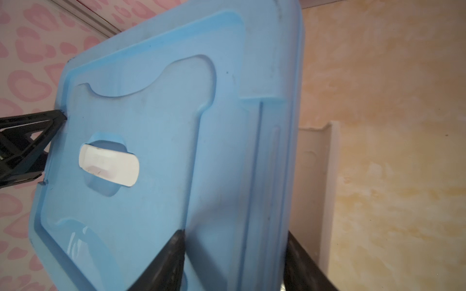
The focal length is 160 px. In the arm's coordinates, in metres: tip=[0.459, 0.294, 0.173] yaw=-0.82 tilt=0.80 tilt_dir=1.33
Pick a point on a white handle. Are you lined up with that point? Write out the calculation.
White handle: pixel (108, 165)
Where the gripper would land if lowered straight down: (229, 239)
Error right in the image ≈ -0.113 m
Error up in the image ≈ 0.044 m
Image right, in the arm's axes = (cos(yaw), sin(yaw)) = (cos(-0.82), sin(-0.82)) = (0.682, -0.731)
Image up, in the arm's axes = (-sin(yaw), cos(yaw)) = (0.731, 0.682)
Move = error right × image right + error up × image up = -0.113 × (0.682, -0.731) + 0.044 × (0.731, 0.682) = (-0.045, 0.113) m
New position = tip + move = (0.459, 0.294) + (-0.045, 0.113) = (0.414, 0.407) m
Distance to move = √((-0.045)² + 0.113²) = 0.122 m
Lined up (within 0.02 m)? 0.122 ≥ 0.02, so no
